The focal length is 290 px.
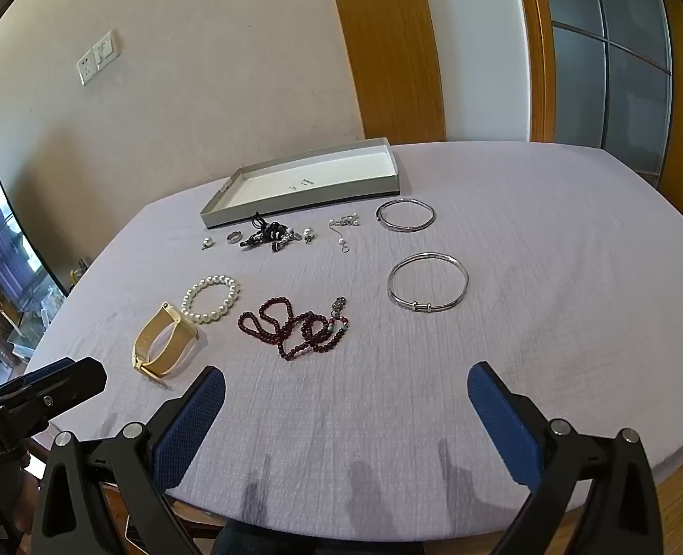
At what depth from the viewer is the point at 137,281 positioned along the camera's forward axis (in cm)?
37.2

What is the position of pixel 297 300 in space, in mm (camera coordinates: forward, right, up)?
(273, -41, -22)

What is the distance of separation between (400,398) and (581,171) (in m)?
0.508

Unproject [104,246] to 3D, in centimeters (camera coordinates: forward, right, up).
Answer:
(83.4, -89.4, 12.4)

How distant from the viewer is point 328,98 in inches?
19.66

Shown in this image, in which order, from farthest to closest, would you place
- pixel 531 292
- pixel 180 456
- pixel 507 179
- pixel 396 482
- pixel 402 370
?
pixel 507 179 > pixel 531 292 > pixel 402 370 > pixel 396 482 > pixel 180 456

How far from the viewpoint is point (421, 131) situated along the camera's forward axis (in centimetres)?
51.0

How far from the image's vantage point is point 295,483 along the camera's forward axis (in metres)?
0.152

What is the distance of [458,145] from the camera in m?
0.492

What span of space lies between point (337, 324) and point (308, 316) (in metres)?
0.029

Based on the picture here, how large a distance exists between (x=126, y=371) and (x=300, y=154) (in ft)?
1.550

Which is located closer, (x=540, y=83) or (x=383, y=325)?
(x=383, y=325)

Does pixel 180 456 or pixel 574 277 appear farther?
pixel 574 277

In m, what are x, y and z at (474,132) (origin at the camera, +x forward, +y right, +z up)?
(0.502, 0.270, 0.299)

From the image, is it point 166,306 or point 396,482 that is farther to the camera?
point 166,306

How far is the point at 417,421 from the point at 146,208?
2.602ft

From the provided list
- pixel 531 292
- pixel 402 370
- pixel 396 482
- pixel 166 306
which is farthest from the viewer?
pixel 166 306

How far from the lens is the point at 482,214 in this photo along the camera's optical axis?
315mm

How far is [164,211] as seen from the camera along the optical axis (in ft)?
1.865

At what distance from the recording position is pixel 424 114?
0.486m

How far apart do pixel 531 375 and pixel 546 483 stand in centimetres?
15.7

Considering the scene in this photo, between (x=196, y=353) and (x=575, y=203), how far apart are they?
499 millimetres

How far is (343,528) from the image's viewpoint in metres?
0.126
